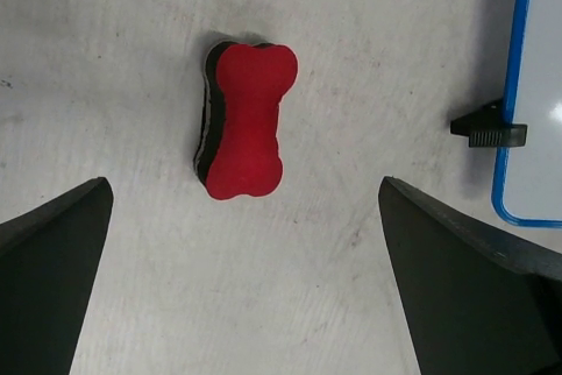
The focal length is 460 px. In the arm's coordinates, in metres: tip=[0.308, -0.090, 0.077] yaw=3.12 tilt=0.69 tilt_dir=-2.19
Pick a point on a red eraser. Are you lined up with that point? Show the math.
Red eraser: pixel (244, 120)
Where the gripper would land if lowered straight down: (182, 126)
Error right in the picture ≈ 0.023 m
Error up in the picture ≈ 0.005 m
Picture right, in the arm's axes = (cos(yaw), sin(yaw)) = (cos(3.12), sin(3.12)) = (-1.000, 0.022)
Picture up, in the arm's axes = (-sin(yaw), cos(yaw)) = (-0.022, -1.000)
Move = error right × picture right + error up × picture up = 0.023 × (-1.000, 0.022) + 0.005 × (-0.022, -1.000) = (-0.023, -0.004) m
Target = tip + move = (0.308, -0.090) + (-0.023, -0.004) = (0.285, -0.094) m
Length of the move = √((-0.023)² + (-0.004)²) = 0.023 m
Lined up (within 0.02 m)? 0.023 ≥ 0.02, so no
